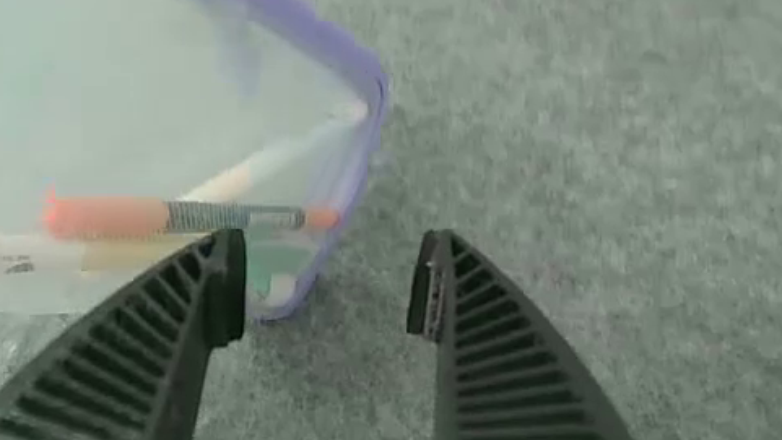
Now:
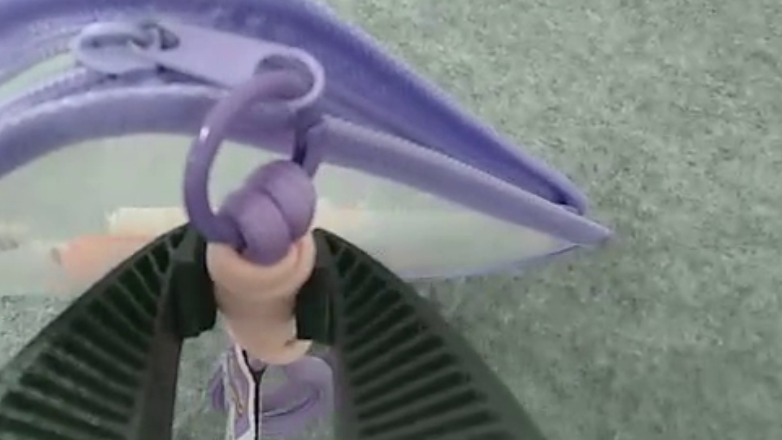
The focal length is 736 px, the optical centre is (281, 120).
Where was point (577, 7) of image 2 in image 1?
[487, 40]
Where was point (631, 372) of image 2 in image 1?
[579, 342]
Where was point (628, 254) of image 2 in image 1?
[561, 240]
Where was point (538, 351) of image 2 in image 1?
hidden
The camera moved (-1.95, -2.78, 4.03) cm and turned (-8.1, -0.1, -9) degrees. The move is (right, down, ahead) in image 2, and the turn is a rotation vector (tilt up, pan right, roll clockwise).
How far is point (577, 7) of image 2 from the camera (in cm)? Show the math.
In image 1: (487, 40)
Lens distortion: small
Corrected for the turn = (487, 40) rotated by (8.1, 0.1, 9) degrees = (512, -33)
Parallax in x = 512 - 577 = -65 px
Pixels from centre = 512 - 281 = 231 px
Depth = (focal length * move right - pixels from centre * move ahead) / parallax = (736 * (-1.95) - 231 * 4.03) / (-65) = (-1435.2 - 930.93) / (-65) = -2366.13 / (-65) = 36.4 cm
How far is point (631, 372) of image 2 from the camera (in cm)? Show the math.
In image 1: (579, 342)
Lens distortion: small
Corrected for the turn = (579, 342) rotated by (8.1, 0.1, 9) degrees = (541, 275)
Parallax in y = 275 - 372 = -97 px
Pixels from centre = 275 - 120 = 155 px
Depth = (focal length * move down - pixels from centre * move ahead) / parallax = (736 * (-2.78) - 155 * 4.03) / (-97) = (-2046.08 - 624.65) / (-97) = -2670.73 / (-97) = 27.5 cm
